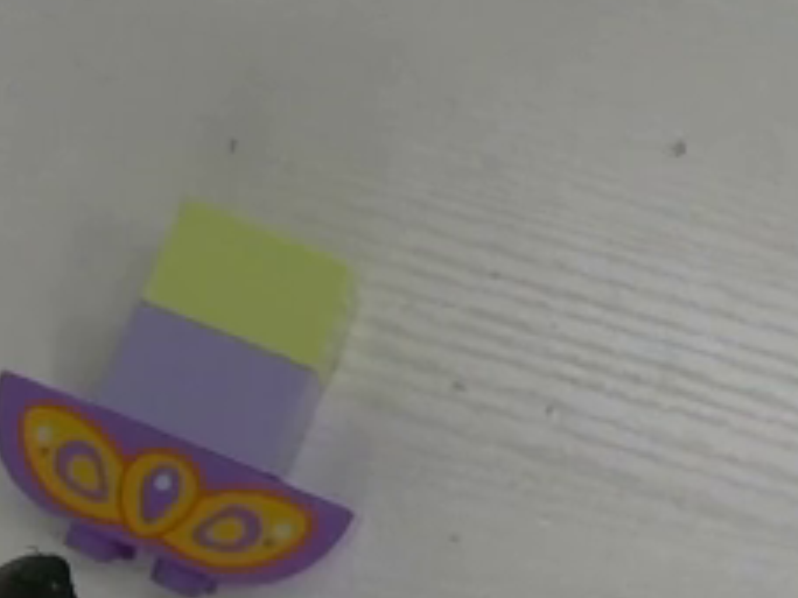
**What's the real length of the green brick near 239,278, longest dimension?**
3.3 cm.

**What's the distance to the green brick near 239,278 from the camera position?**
23.3 cm.

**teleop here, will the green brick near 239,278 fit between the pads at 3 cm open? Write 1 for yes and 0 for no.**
1

